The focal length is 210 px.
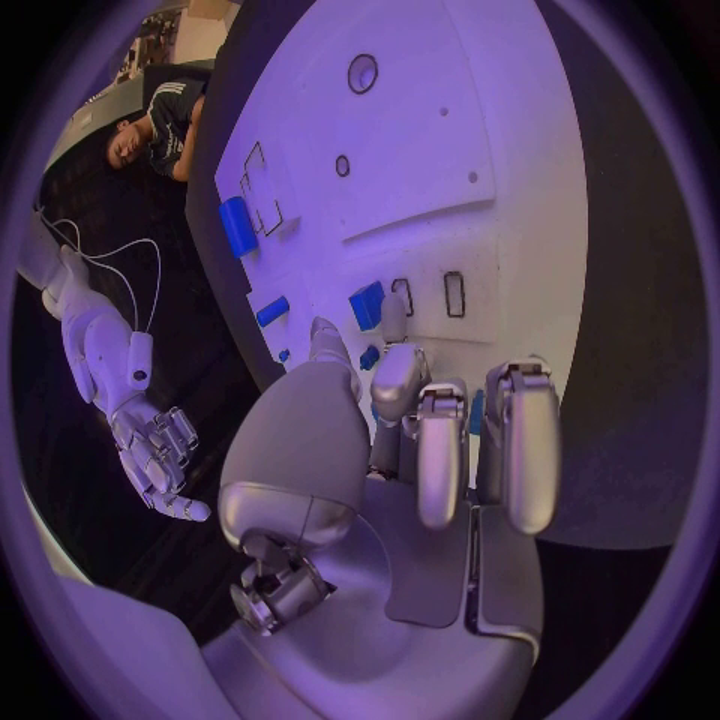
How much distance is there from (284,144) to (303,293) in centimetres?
12.2

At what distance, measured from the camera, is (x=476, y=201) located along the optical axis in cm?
8.6

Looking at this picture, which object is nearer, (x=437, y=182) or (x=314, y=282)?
(x=437, y=182)

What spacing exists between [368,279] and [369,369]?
67 mm

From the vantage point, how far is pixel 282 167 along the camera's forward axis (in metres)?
0.14

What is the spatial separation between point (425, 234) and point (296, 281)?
144 millimetres

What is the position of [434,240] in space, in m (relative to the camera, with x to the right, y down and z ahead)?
(0.044, -0.059, 0.112)

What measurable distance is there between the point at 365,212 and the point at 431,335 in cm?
8.3

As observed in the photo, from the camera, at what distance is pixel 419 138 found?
0.08 meters

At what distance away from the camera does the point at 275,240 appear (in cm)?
19.8

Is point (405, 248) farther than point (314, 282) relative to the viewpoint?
No

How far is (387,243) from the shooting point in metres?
0.13

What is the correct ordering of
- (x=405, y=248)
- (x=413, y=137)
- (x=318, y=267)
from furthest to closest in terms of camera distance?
1. (x=318, y=267)
2. (x=405, y=248)
3. (x=413, y=137)

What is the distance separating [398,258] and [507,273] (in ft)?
0.23

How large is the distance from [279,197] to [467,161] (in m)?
0.15

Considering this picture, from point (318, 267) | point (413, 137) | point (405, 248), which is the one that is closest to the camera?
point (413, 137)

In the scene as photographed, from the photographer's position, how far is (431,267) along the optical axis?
120 mm

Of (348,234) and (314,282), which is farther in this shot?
(314,282)

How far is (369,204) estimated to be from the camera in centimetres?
11.9

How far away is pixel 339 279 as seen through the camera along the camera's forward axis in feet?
0.56

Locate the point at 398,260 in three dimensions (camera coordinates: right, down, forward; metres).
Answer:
(0.024, -0.055, 0.131)

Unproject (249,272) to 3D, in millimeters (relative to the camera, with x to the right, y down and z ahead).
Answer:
(-167, -105, 263)

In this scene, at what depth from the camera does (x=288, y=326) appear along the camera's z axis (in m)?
0.25
